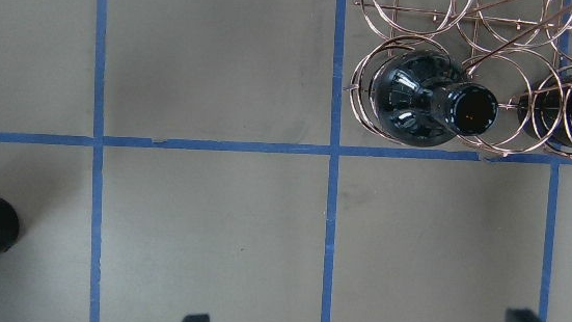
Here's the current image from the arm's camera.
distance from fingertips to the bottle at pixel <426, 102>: 7.4 in.
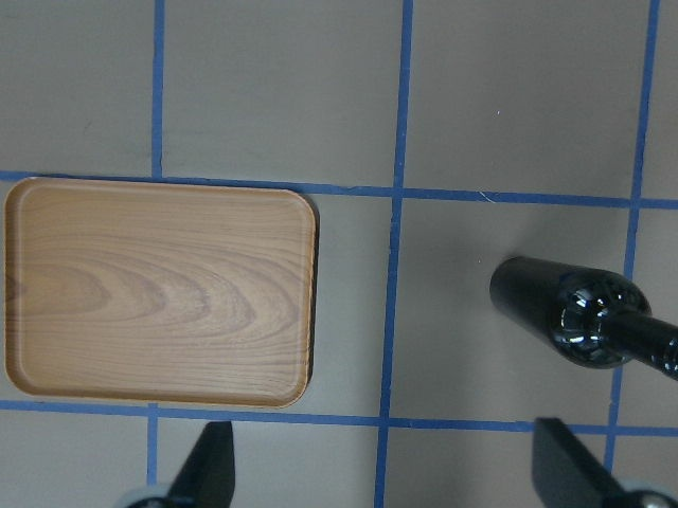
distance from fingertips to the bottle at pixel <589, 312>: 9.4 in.
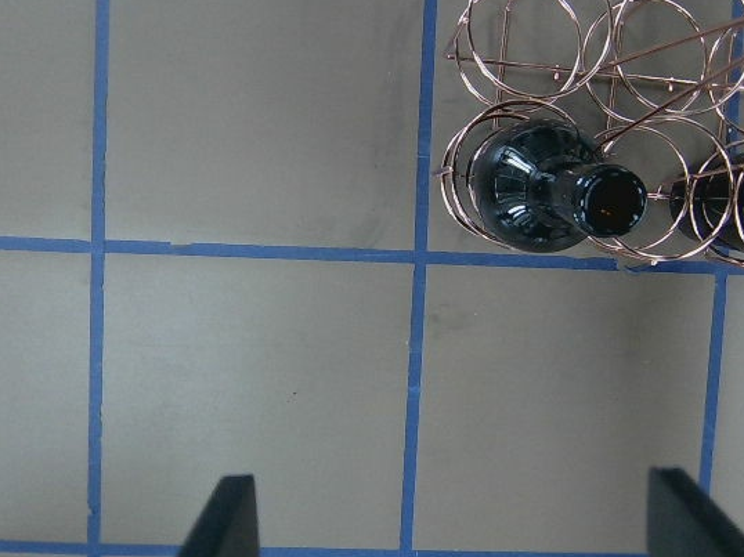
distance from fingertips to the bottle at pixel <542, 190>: 7.0 in.
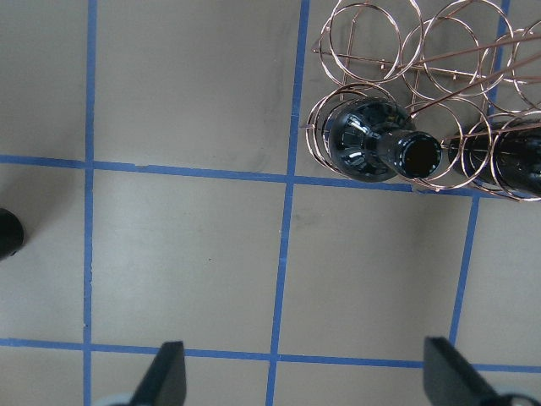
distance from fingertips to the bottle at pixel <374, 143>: 6.9 in.
